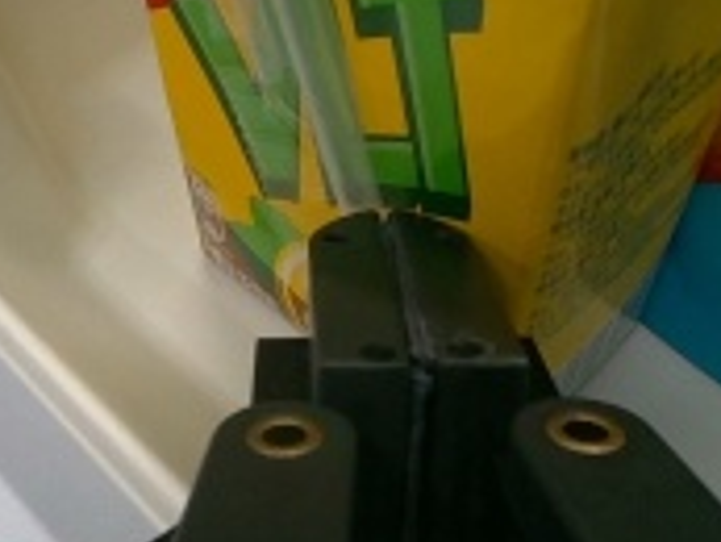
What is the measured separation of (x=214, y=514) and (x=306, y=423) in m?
0.012

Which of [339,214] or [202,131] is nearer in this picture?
[339,214]

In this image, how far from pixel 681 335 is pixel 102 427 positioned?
90 mm

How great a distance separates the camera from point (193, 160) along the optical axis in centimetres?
13.2

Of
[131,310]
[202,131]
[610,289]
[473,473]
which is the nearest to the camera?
[473,473]

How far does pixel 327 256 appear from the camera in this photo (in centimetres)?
8.6

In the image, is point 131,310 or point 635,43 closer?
point 635,43

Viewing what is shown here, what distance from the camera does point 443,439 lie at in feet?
0.249

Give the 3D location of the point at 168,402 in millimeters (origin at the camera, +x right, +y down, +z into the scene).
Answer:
(-30, 20, 140)

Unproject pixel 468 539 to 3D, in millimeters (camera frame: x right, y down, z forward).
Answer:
(9, 23, 81)

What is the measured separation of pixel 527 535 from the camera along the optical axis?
2.77 inches

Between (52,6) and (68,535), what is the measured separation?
0.096 m

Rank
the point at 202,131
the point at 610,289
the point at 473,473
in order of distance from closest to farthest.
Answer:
1. the point at 473,473
2. the point at 610,289
3. the point at 202,131

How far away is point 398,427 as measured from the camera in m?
0.076

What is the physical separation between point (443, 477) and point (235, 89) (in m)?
0.058

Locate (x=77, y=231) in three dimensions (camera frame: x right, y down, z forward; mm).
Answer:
(-51, -7, 161)

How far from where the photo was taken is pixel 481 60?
0.083 metres

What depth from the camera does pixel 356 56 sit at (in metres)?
0.093

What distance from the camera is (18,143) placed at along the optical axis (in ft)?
0.472

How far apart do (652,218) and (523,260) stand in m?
0.043

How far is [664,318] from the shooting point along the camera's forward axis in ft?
0.484

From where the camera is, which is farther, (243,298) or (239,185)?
(243,298)

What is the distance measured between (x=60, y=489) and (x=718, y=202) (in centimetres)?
10.5
